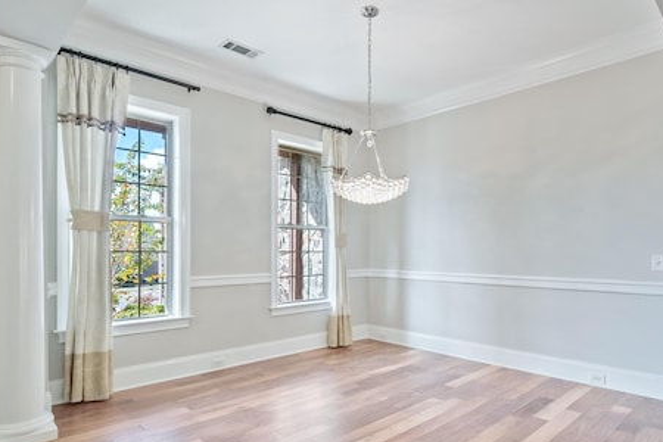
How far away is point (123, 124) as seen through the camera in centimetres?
384

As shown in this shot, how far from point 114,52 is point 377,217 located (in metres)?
3.20

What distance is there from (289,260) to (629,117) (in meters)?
3.67

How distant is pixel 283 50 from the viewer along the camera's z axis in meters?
4.00

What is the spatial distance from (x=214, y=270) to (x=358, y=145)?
2.38 m

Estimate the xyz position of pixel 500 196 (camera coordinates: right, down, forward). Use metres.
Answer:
(1.74, -0.24, 4.24)

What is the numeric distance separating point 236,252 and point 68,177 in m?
1.53

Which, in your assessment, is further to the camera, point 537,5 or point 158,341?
point 158,341

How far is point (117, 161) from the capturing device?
4067 millimetres

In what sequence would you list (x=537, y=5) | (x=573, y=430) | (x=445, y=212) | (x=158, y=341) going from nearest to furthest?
(x=573, y=430)
(x=537, y=5)
(x=158, y=341)
(x=445, y=212)

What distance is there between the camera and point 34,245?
2.94 metres

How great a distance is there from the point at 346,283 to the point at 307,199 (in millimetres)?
1123

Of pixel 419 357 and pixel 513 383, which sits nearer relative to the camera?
pixel 513 383

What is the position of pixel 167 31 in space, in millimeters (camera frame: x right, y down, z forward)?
(-1280, -1500, 3797)

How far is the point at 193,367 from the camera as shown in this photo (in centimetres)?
414

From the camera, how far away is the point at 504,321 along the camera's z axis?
4.11 m

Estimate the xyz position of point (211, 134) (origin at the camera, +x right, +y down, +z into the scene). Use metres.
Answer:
(-1.12, -0.81, 4.43)

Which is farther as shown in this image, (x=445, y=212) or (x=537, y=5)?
(x=445, y=212)

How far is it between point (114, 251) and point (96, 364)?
0.97 meters

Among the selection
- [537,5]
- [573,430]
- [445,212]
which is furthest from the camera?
[445,212]

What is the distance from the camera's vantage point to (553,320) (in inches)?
147

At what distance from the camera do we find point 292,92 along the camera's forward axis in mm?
4912

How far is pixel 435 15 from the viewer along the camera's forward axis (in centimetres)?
325
